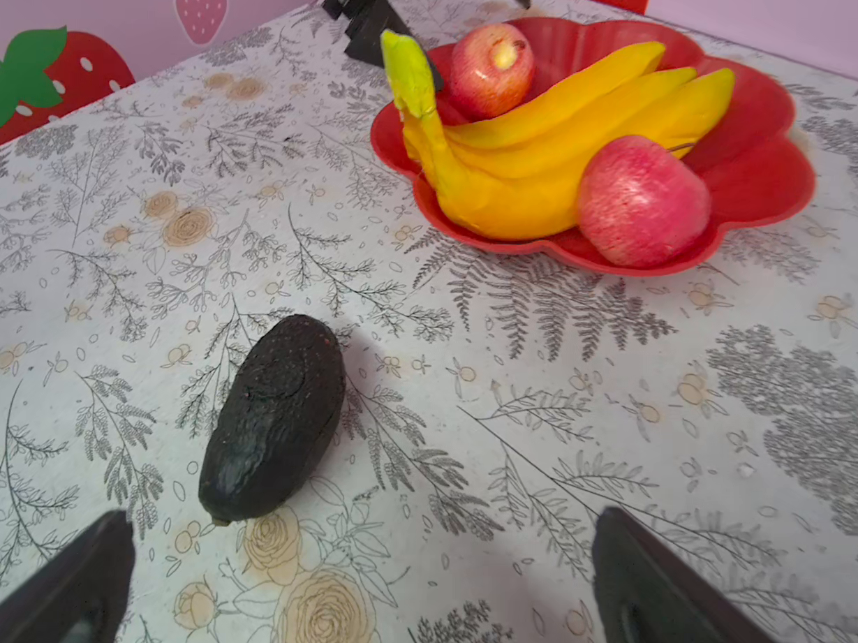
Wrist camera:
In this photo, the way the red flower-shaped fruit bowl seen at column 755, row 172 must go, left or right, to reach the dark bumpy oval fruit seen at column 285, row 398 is left.
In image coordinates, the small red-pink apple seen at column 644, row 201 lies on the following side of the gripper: right.
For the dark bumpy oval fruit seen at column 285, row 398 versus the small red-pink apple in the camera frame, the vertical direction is down.
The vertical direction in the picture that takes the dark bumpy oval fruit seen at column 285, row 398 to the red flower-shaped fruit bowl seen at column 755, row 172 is up.
